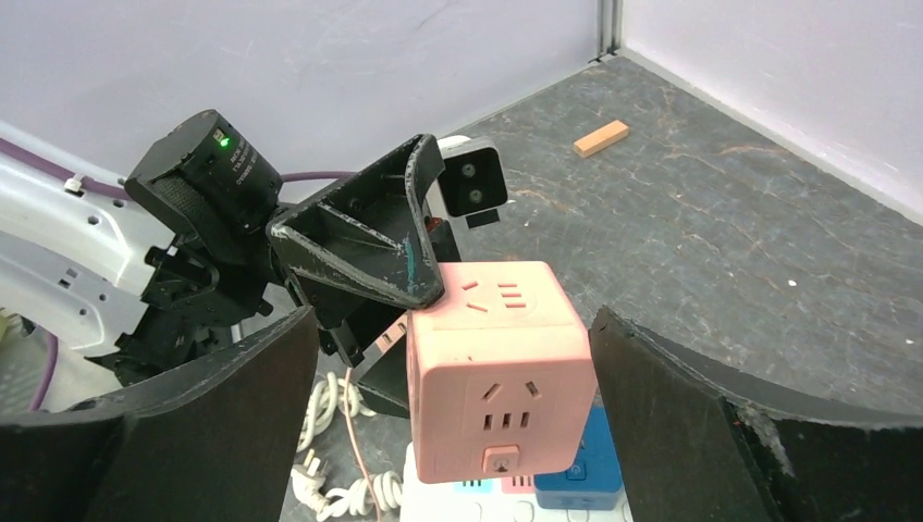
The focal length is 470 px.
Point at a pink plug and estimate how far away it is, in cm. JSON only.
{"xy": [501, 377], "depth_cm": 14.8}
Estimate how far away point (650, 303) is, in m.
0.490
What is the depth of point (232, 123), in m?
0.663
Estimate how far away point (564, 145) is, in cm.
66.8
